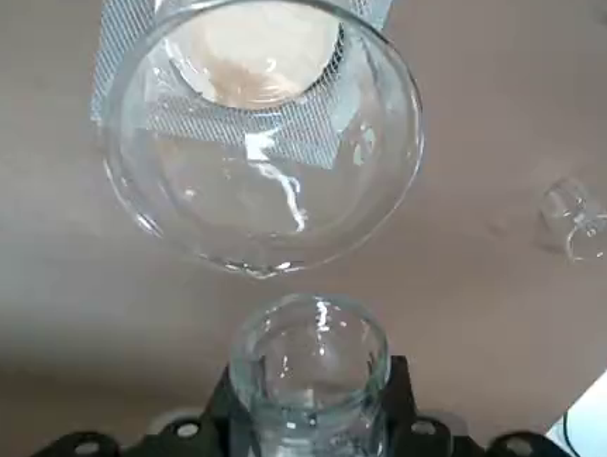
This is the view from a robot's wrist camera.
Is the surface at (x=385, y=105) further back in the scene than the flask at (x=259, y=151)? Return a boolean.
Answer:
False
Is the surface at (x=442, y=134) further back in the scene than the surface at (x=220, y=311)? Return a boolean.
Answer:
False
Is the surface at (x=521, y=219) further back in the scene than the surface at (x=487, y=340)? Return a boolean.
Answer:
False
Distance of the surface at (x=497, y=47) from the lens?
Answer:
40.0 cm.
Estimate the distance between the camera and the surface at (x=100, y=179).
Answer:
44.2 cm.
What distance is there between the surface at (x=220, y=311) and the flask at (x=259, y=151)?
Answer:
28.0 cm.
